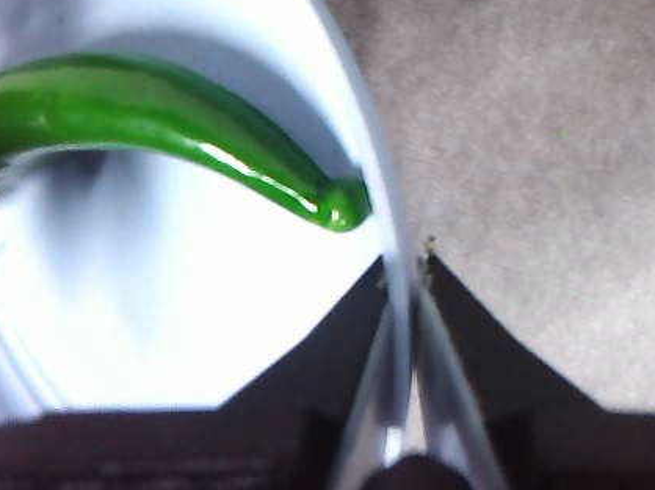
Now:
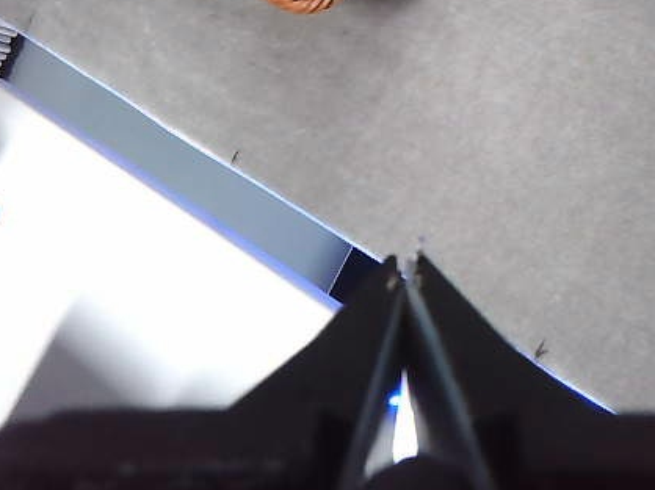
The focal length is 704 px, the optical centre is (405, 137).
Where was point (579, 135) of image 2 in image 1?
[577, 264]
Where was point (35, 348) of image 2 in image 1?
out of view
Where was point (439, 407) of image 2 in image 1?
on the gripper
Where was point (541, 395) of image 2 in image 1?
on the gripper
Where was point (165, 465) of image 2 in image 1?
on the gripper
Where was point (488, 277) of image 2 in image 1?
hidden
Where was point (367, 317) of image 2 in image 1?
on the gripper
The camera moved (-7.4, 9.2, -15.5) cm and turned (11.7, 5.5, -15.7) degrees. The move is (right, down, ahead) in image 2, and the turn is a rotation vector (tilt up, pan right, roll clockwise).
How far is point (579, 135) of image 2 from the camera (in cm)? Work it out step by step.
In image 1: (577, 264)
Lens distortion: small
Without the rotation = (577, 264) rotated by (-11.7, -5.5, 15.7) degrees = (454, 451)
Disparity in y = 451 - 135 = 316 px
Pixels from centre = 451 - 137 = 314 px
Depth = (focal length · move down - pixels from centre · move ahead) / disparity = (704 · 9.2 - 314 · (-15.5)) / 316 = (6476.8 - (-4867)) / 316 = 11343.8 / 316 = 35.9 cm
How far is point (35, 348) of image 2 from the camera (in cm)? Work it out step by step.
In image 1: out of view, so can't triangulate
Estimated depth ≈ 47.8 cm
